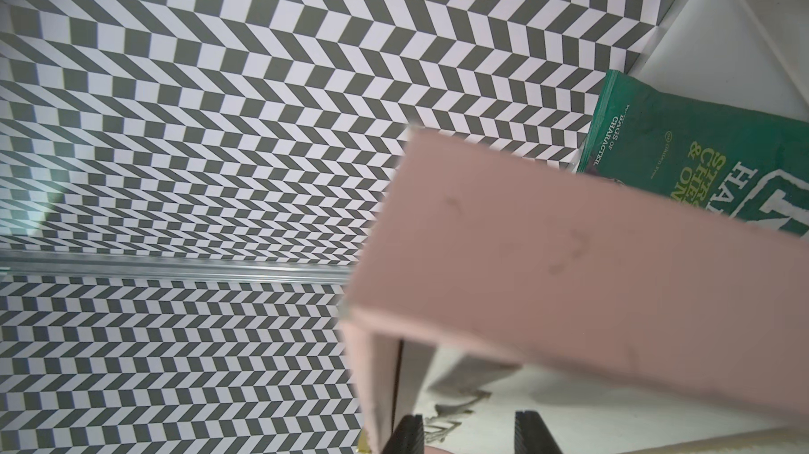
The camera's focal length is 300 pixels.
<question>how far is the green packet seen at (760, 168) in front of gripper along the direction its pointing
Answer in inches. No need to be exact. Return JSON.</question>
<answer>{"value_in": 5}</answer>
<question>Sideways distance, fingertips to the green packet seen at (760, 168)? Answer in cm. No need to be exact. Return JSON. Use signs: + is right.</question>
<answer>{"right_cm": 19}</answer>
